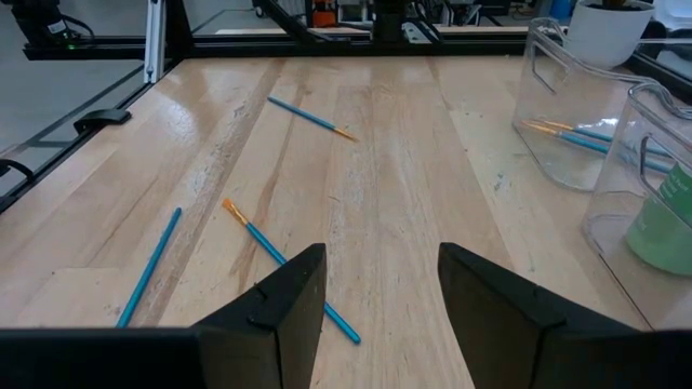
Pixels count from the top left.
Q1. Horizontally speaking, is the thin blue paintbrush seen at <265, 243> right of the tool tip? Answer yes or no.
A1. No

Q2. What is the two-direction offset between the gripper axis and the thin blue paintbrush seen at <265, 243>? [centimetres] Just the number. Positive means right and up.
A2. [-7.4, -7.0]

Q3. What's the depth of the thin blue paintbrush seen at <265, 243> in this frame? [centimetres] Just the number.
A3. 26.5

